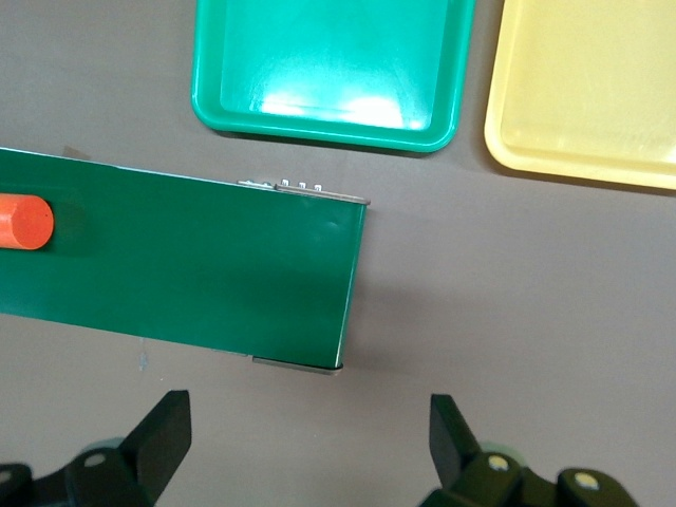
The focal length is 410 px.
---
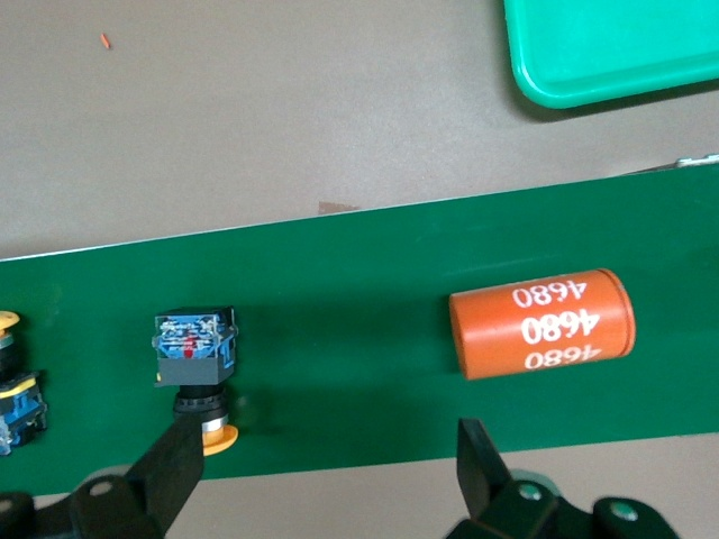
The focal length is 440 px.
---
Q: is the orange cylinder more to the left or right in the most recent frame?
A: right
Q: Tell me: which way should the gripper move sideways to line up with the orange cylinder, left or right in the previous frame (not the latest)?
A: left
